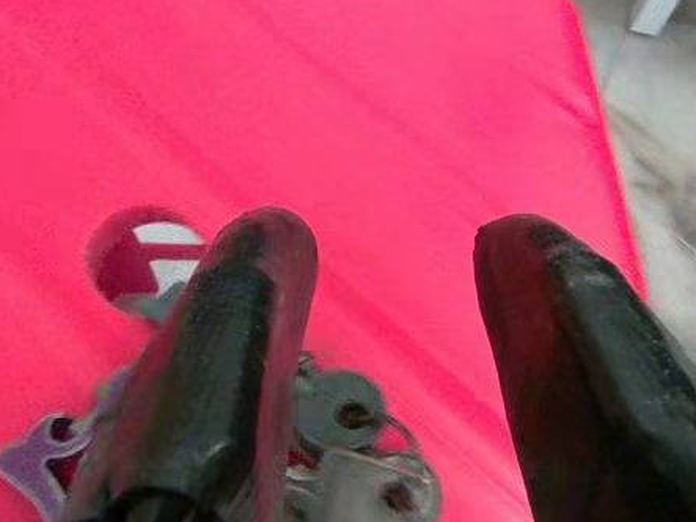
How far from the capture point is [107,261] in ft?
0.558

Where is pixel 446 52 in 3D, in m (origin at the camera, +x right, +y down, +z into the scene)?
(0.031, -0.066, 0.201)

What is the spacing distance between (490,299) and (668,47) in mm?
881

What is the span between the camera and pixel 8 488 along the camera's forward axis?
13.1cm

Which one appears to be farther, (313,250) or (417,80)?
(417,80)

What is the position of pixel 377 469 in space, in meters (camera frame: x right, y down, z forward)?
(0.006, 0.043, 0.129)

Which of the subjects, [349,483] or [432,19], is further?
[432,19]

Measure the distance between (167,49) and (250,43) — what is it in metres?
0.025

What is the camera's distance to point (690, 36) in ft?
2.729

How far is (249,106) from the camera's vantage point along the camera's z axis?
187 millimetres

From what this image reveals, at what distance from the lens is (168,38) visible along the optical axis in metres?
0.193

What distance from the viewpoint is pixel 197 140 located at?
17.9 centimetres

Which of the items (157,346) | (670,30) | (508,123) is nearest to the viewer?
(157,346)

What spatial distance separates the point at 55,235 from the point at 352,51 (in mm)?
102

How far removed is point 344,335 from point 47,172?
0.292ft

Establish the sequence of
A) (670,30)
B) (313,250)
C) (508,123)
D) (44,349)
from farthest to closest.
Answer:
(670,30) > (508,123) > (44,349) > (313,250)

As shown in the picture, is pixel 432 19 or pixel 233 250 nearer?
pixel 233 250

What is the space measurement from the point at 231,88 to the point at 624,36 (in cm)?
79.5

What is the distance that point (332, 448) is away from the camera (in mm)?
131

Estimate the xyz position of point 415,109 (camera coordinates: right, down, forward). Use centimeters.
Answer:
(2.0, -4.6, 19.2)

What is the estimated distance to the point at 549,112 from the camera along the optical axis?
0.635 feet

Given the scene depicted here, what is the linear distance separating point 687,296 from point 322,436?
2.123 ft

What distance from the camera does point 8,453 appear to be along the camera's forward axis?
0.128m
